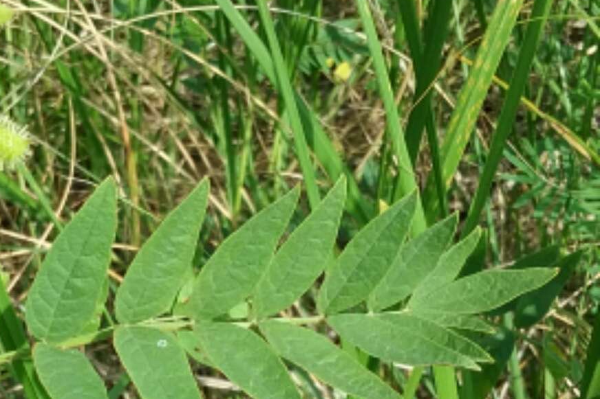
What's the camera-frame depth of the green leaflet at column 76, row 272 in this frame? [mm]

approximately 421 mm

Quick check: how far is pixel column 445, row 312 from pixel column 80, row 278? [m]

approximately 0.074 m

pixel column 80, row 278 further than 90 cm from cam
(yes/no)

no

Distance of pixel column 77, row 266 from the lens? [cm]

approximately 42.0 cm

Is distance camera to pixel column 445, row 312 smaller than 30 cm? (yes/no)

no

